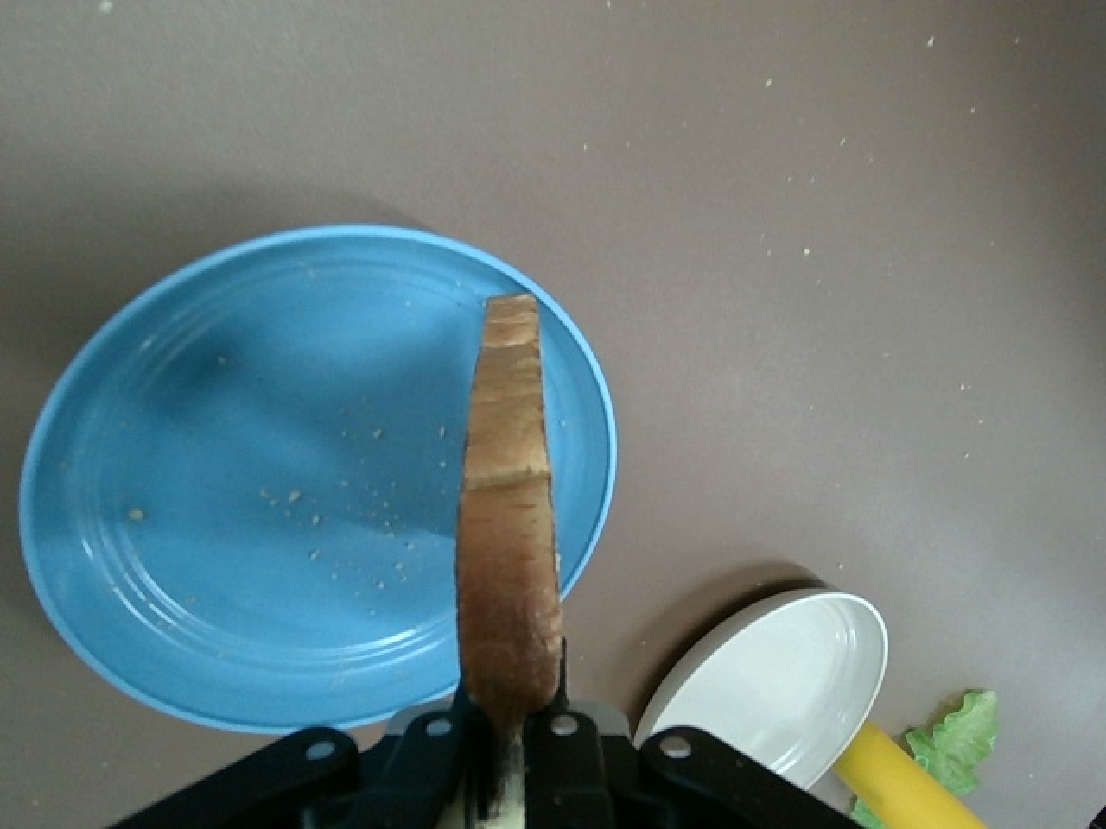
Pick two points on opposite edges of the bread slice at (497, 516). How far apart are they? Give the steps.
Real size ≈ 1.7 cm
Endpoints: (459, 519), (554, 513)
Apparent size = √((554 − 459)² + (519 − 513)²) = 95 px
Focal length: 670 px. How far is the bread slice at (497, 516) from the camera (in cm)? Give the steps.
Depth = focal length × real size ÷ apparent size = 670 × 1.7 ÷ 95 = 12.0 cm
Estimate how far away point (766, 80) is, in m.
0.272
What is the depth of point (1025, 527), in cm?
52.7
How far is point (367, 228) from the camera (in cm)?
20.2
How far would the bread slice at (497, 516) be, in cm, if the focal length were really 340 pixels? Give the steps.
Depth = focal length × real size ÷ apparent size = 340 × 1.7 ÷ 95 = 6.1 cm
